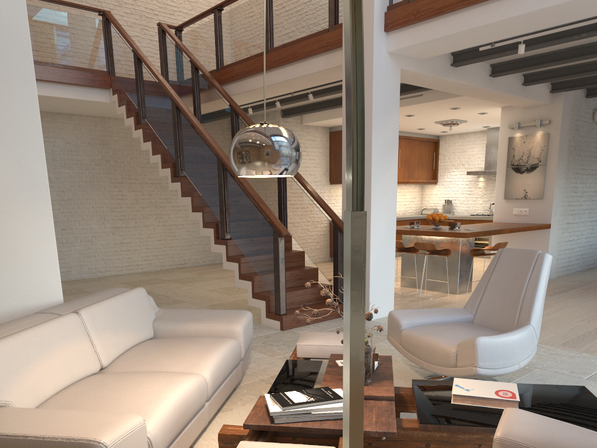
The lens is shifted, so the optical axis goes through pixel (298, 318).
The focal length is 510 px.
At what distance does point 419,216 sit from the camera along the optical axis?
39.9ft

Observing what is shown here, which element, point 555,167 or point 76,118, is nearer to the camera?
point 555,167

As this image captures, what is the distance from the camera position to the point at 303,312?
18.5ft

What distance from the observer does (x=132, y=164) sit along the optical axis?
961 centimetres

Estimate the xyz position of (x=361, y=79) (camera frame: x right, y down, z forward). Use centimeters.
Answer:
(6, -22, 46)

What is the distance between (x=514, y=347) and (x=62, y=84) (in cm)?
725

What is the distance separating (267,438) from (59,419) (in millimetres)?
919

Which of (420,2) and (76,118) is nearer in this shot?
(420,2)

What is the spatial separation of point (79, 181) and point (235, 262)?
4765 mm

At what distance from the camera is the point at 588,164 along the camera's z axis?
345 inches

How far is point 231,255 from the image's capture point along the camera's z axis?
6.08 metres

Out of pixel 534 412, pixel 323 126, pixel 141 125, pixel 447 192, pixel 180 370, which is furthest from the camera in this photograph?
pixel 447 192

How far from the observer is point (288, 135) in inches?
83.8

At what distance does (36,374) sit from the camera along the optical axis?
258 cm

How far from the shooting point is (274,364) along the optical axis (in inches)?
172

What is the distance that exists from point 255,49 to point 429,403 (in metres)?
6.10

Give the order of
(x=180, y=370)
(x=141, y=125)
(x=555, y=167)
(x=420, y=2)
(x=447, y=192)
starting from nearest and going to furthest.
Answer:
(x=180, y=370) < (x=420, y=2) < (x=141, y=125) < (x=555, y=167) < (x=447, y=192)

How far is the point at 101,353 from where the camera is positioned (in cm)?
315

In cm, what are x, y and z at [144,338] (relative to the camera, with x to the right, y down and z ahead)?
(-112, 14, 370)

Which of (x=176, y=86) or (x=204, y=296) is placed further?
(x=176, y=86)

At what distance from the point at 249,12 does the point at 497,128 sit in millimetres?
6473

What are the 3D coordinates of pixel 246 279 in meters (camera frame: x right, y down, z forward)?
(-0.59, -0.46, 5.84)

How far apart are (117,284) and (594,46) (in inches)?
296
